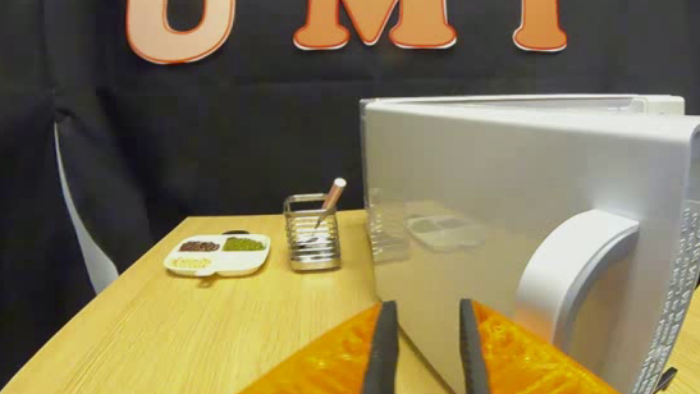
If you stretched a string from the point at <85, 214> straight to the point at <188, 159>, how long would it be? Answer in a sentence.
The Euclidean distance from the point at <85, 214> to the point at <188, 159> measures 34.3 centimetres.
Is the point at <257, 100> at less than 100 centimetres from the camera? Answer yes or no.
yes
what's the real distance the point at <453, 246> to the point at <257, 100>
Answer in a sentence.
Taking depth into account, the point at <453, 246> and the point at <257, 100> are 71.6 centimetres apart.
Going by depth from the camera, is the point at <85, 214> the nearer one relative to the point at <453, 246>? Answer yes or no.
no
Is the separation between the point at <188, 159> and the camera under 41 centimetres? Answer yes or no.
no
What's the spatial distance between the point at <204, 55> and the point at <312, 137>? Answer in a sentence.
Between the point at <204, 55> and the point at <312, 137>, the distance is 32.2 centimetres.
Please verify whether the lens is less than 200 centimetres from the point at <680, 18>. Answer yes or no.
yes
